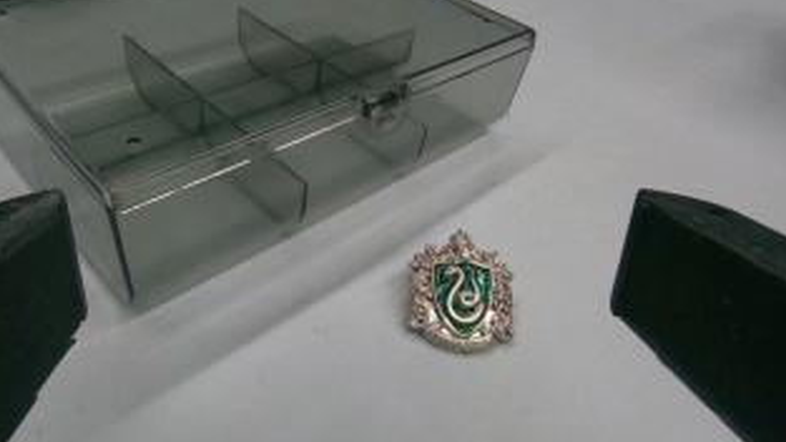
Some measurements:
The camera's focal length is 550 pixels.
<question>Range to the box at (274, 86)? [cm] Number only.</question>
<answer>25.9</answer>
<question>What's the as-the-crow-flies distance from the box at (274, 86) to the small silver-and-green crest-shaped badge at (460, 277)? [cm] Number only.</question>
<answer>13.7</answer>
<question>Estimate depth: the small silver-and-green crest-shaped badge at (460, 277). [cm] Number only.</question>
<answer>17.4</answer>
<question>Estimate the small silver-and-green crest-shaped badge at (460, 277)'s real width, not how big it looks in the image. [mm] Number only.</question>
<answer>32</answer>
